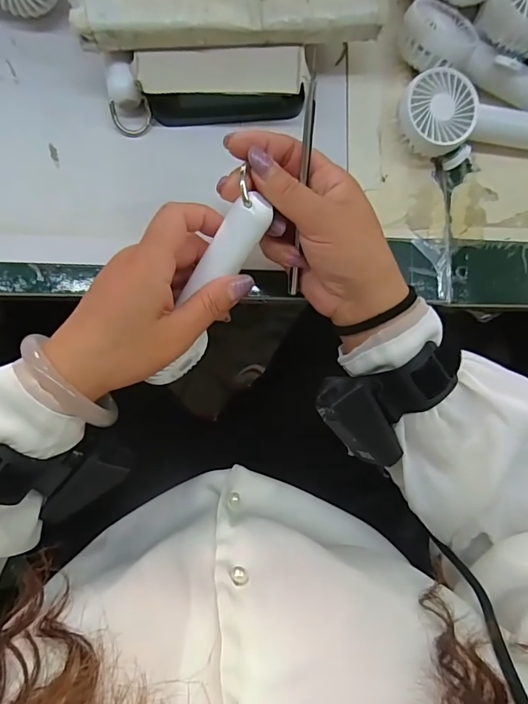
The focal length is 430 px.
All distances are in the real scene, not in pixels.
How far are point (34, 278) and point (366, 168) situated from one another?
267mm

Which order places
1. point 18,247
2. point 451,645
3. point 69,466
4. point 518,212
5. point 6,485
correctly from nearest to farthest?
point 451,645 → point 6,485 → point 69,466 → point 18,247 → point 518,212

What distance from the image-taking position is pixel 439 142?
322 mm

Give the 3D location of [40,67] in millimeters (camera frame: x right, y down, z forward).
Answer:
(-170, -216, 329)

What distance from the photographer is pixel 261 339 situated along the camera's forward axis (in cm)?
110.6

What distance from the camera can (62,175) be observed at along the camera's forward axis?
1.061 feet

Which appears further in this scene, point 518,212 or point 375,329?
point 518,212

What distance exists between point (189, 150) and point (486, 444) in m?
0.300

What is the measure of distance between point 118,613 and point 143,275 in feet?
0.547

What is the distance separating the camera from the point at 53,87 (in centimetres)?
32.8

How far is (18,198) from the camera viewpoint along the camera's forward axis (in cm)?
31.8

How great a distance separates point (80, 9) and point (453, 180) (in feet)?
0.961

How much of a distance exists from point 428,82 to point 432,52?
22mm

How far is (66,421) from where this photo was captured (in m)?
0.244

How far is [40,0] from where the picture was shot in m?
0.312

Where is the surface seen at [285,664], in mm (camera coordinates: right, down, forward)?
(10, 140, 195)

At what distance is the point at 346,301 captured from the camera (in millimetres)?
274

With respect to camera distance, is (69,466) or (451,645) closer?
(451,645)

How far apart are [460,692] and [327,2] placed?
15.58 inches

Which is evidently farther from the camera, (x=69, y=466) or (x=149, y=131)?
(x=149, y=131)

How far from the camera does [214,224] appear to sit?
10.57 inches

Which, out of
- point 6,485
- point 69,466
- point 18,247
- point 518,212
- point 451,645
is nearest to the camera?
point 451,645

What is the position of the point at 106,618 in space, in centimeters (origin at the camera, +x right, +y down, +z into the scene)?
(-7.0, 11.9, 19.4)
